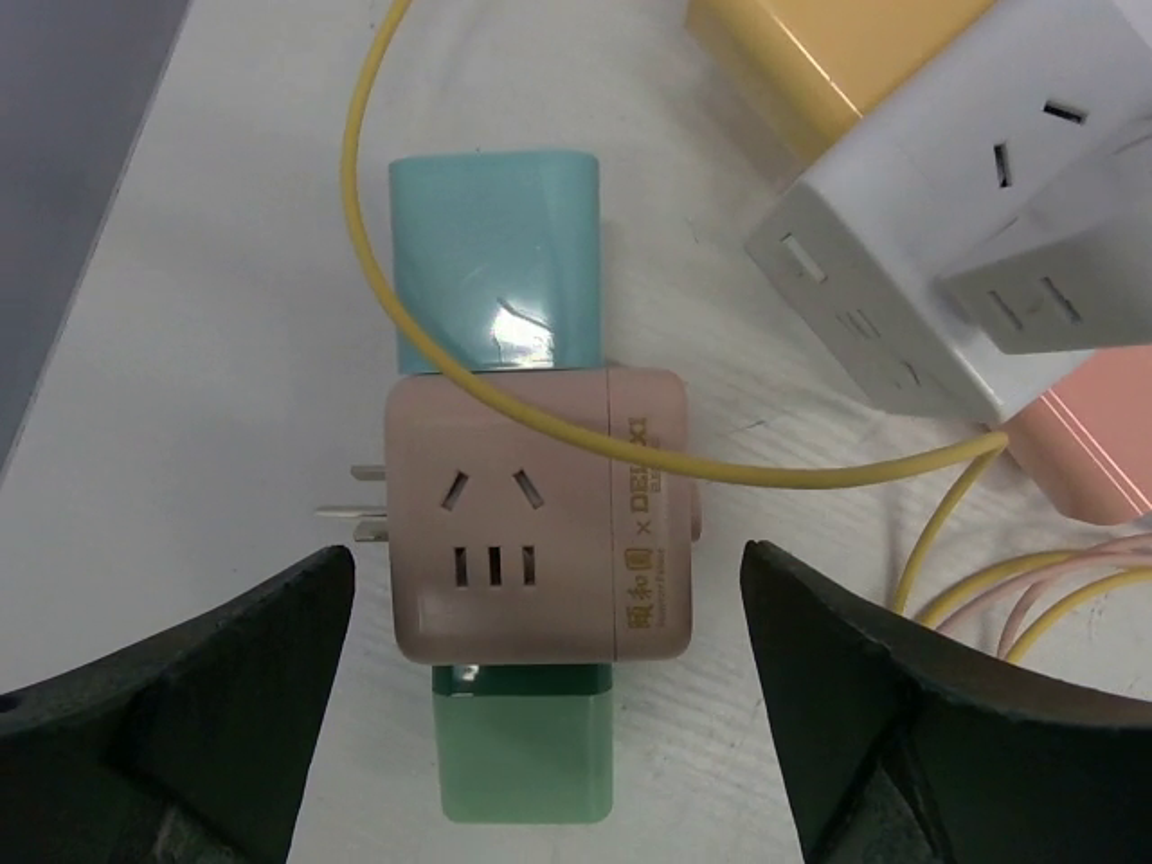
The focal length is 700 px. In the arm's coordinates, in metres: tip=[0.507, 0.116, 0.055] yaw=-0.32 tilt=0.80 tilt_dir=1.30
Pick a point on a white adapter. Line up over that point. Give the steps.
White adapter: at (1046, 81)
Where the gripper would land: (548, 553)
Offset right in the image ≈ 0.087 m
Offset up in the image ≈ 0.087 m
Image right, in the arm's axes = (cos(yaw), sin(yaw)) = (cos(-0.32), sin(-0.32)) = (0.949, -0.315)
Image up, in the arm's axes = (-sin(yaw), cos(yaw)) = (0.315, 0.949)
Move = offset right × image right + offset up × image up = 0.087 × (0.949, -0.315) + 0.087 × (0.315, 0.949) = (0.110, 0.055) m
Target = tip + move = (0.507, 0.116) + (0.110, 0.055) = (0.617, 0.171) m
Length of the move = √(0.110² + 0.055²) = 0.123 m
Lined up before the move (within 0.02 m)? 0.123 ≥ 0.02, so no
